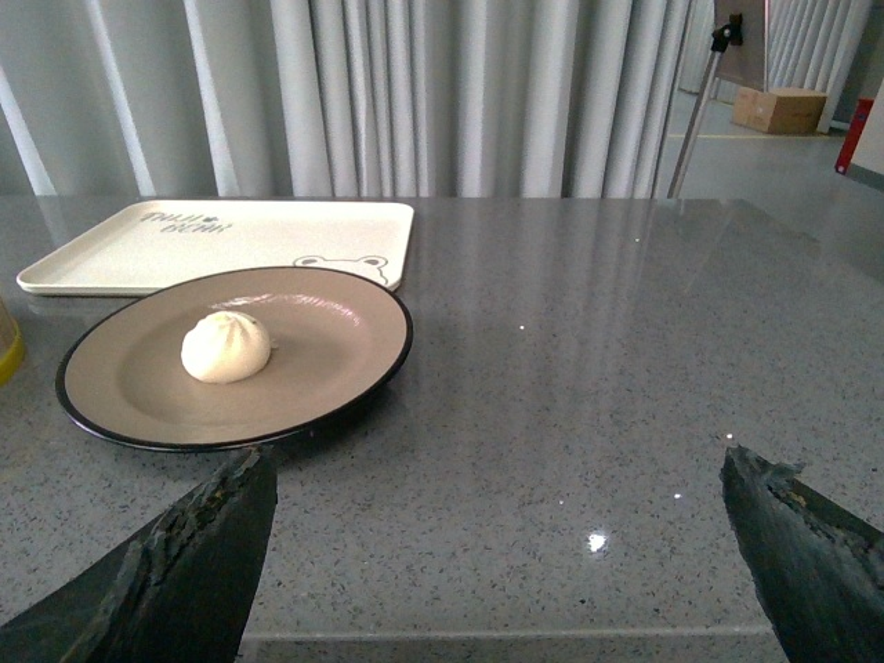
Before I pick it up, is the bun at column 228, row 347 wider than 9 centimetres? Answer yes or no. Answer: No.
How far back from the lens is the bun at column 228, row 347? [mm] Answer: 358 millimetres.
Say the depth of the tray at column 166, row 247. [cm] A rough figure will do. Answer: 63 centimetres.
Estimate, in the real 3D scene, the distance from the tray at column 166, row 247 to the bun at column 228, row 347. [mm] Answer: 345 millimetres.
